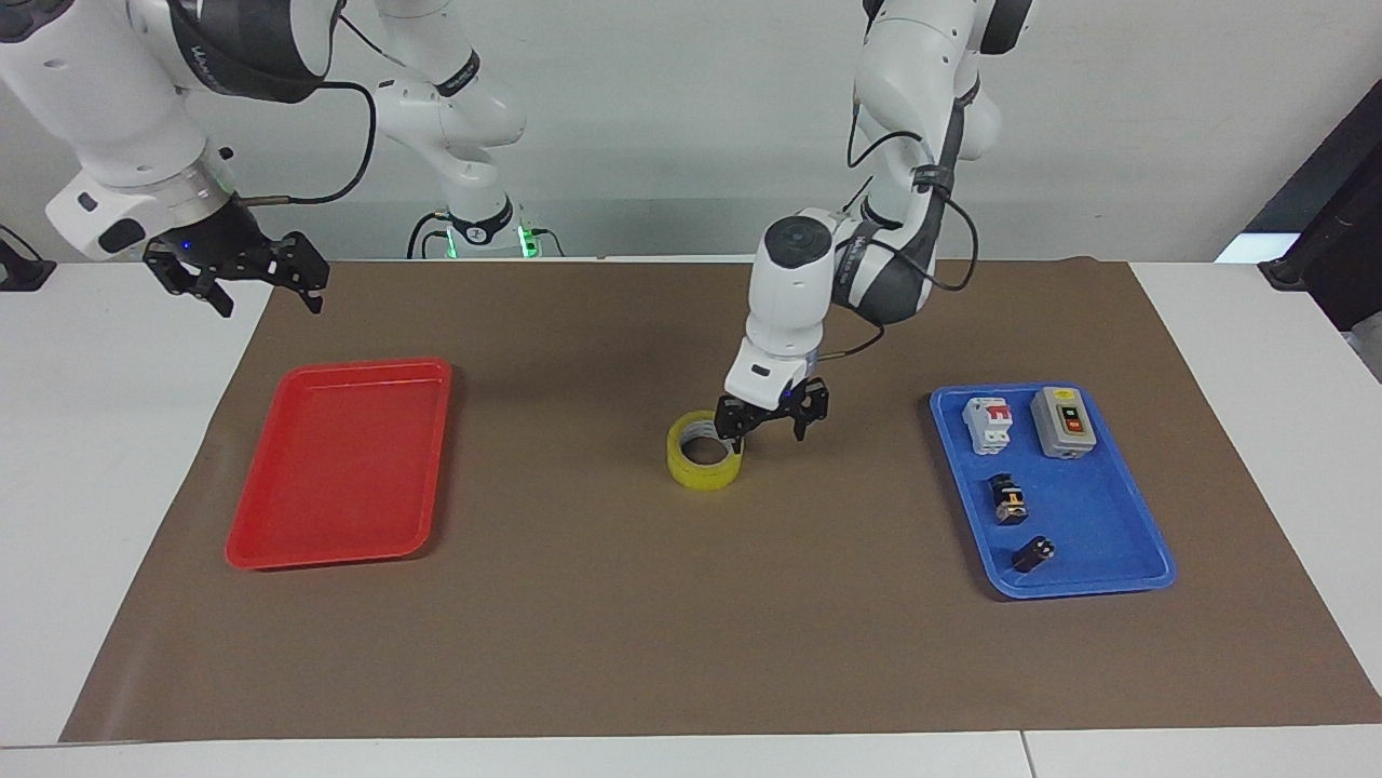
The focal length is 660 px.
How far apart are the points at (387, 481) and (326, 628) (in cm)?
21.0
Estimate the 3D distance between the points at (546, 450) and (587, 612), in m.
0.257
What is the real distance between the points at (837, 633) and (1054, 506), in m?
0.384
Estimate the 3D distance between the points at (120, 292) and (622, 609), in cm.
106.8
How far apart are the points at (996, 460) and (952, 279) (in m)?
0.385
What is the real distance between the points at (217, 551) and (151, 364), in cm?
40.7
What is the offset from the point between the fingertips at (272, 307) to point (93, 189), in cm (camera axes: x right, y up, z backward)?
-1.9, 6.9, 19.3
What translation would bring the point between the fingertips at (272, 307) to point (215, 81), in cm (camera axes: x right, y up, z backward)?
7.8, 15.4, 19.5
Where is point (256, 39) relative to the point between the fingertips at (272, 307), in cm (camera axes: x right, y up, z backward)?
12.8, 17.3, 22.1
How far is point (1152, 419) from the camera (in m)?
1.055
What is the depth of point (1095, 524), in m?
0.948
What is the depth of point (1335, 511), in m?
0.980
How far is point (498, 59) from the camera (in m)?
1.549
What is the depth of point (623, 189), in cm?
186.0
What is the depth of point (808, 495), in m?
0.965
